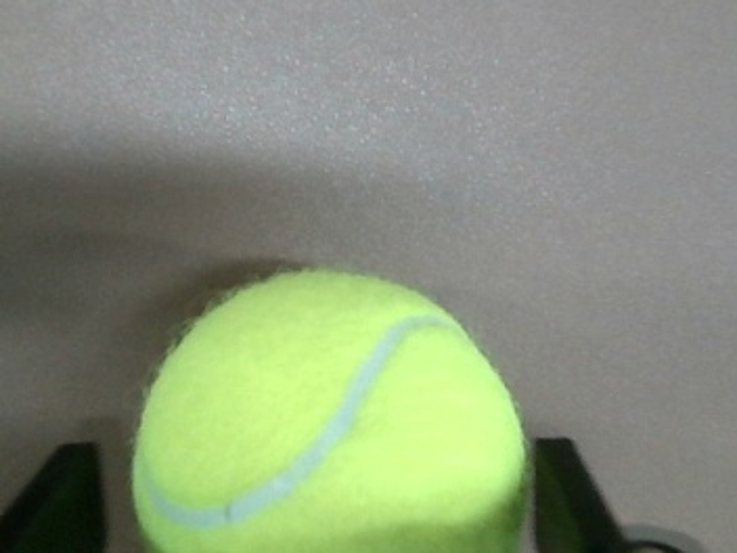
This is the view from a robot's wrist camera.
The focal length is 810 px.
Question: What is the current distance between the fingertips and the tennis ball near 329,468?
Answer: 4.9 centimetres.

